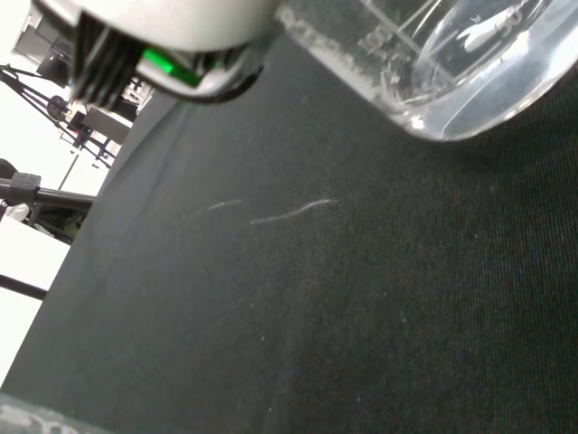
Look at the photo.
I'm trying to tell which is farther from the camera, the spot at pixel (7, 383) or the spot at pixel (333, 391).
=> spot at pixel (7, 383)
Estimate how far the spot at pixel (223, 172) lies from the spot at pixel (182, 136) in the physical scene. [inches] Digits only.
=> 5.9
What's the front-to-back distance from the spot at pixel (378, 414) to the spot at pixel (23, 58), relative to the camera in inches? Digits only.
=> 152.4
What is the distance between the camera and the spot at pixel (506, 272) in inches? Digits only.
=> 4.4
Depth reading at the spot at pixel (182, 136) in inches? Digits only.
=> 17.3
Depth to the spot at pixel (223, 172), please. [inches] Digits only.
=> 11.9
